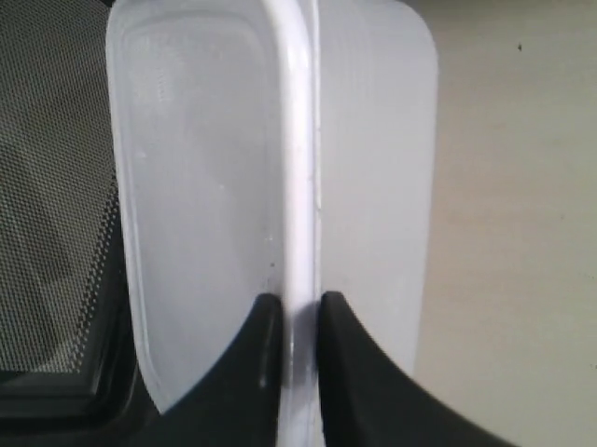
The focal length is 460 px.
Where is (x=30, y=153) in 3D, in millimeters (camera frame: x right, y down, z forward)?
(-145, -28, 253)

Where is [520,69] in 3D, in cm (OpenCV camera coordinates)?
(13.1, -7.9, 27.1)

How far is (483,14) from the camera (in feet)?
0.974

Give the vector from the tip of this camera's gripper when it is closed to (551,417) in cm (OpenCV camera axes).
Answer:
(11.4, 6.3, 8.5)

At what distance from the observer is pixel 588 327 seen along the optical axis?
0.210 metres

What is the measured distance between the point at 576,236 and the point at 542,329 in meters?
0.048

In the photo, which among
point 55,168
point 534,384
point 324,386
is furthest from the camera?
point 55,168

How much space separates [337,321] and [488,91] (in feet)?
0.745

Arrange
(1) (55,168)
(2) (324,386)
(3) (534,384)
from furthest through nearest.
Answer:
1. (1) (55,168)
2. (3) (534,384)
3. (2) (324,386)

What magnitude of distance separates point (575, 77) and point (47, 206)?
299mm

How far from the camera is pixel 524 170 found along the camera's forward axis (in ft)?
0.819

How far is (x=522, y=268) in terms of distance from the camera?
23.3cm

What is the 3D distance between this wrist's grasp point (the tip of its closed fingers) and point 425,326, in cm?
15.1

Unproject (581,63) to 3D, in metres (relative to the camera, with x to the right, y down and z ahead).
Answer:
(0.155, -0.076, 0.253)

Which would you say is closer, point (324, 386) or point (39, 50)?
point (324, 386)

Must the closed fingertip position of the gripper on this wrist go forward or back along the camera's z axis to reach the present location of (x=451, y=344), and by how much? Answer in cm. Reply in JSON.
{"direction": "forward", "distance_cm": 11.9}

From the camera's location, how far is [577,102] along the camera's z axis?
247mm

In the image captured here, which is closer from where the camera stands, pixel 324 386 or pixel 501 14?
pixel 324 386

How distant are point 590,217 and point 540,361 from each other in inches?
2.90

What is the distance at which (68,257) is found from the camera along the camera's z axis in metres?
0.268

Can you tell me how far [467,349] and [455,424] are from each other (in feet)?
0.611

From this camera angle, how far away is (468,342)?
23.5 cm

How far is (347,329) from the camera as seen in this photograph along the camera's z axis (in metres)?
0.095

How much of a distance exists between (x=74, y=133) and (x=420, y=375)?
0.238 meters

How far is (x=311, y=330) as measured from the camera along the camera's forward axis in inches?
4.20

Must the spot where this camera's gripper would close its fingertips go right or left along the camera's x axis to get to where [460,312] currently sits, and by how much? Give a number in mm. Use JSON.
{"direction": "right", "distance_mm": 86}

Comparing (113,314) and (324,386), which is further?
(113,314)
